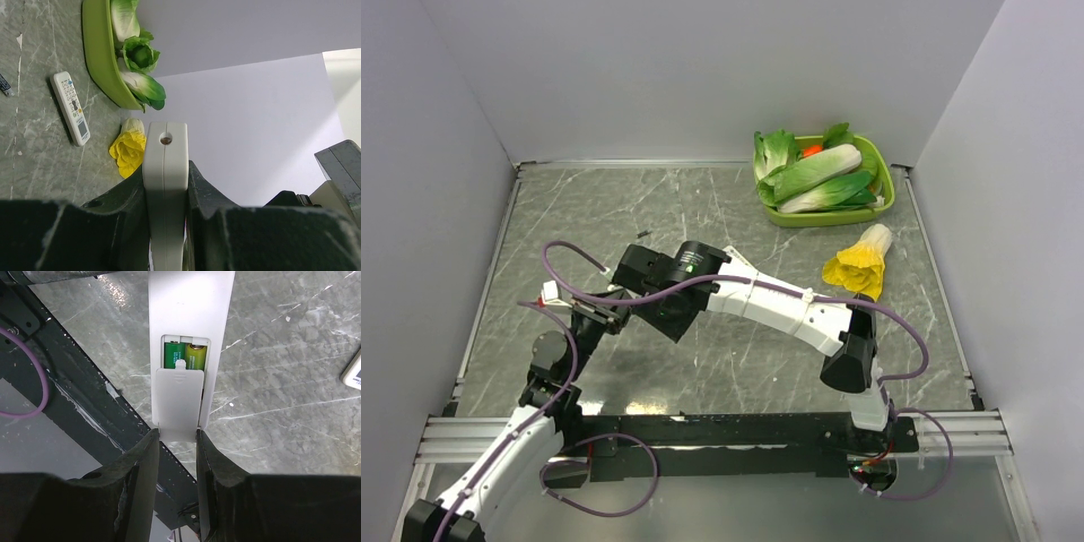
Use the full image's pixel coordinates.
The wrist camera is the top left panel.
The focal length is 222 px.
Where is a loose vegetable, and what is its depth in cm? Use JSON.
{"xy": [128, 149], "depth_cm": 64.8}
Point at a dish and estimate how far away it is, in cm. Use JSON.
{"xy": [99, 51], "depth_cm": 50.7}
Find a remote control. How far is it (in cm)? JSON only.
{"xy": [165, 164], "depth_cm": 9.7}
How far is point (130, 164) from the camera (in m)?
0.675
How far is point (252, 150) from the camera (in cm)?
90.3
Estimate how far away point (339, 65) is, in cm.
102.2
